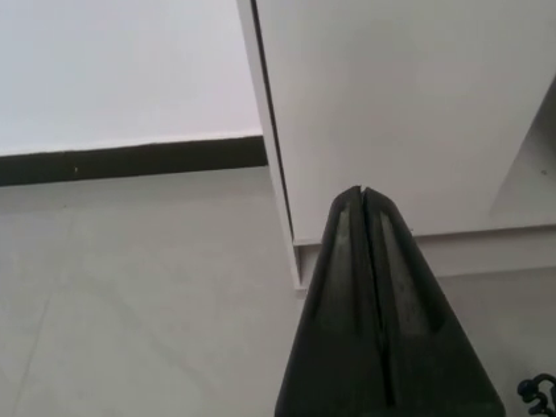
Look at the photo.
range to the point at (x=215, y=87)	51cm
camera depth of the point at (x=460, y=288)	48cm
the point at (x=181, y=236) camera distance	56cm
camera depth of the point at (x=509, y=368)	42cm
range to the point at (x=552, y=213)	39cm
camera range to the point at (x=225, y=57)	48cm
